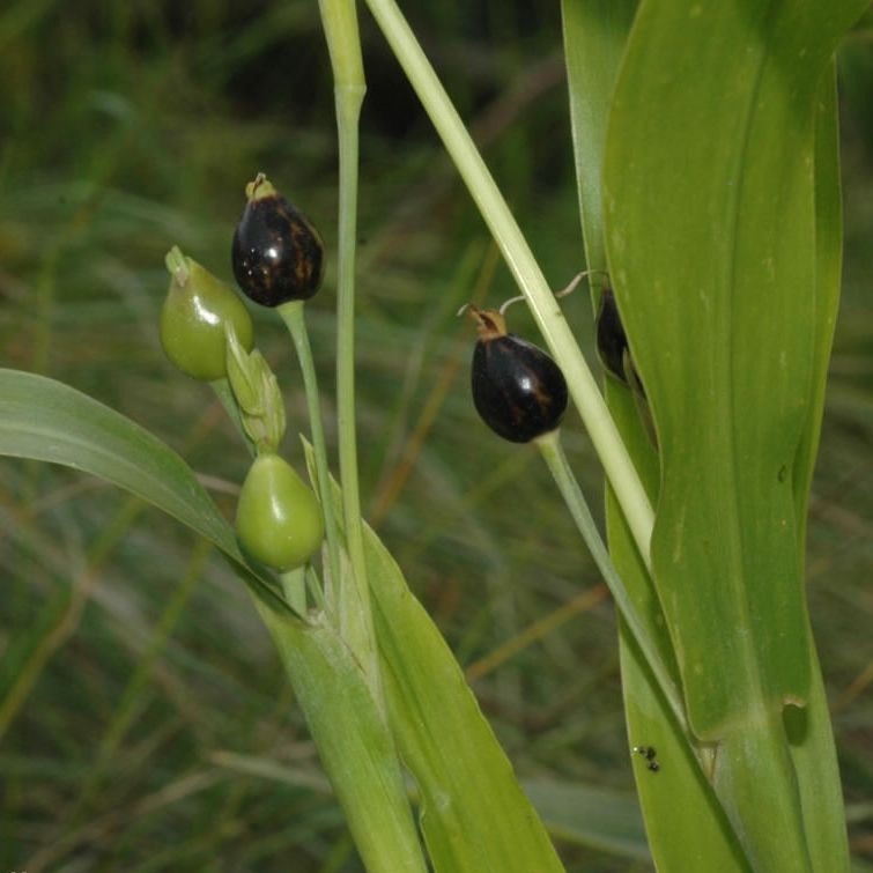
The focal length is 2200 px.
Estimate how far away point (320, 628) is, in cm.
19.1
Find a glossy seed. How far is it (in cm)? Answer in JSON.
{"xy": [515, 383], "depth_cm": 19.2}
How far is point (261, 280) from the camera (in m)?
0.193
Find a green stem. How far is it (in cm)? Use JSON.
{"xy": [609, 571], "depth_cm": 18.9}
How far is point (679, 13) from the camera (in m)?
0.168
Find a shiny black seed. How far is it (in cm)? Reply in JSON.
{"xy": [276, 252], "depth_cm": 19.3}
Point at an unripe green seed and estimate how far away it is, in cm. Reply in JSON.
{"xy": [200, 319], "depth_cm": 19.1}
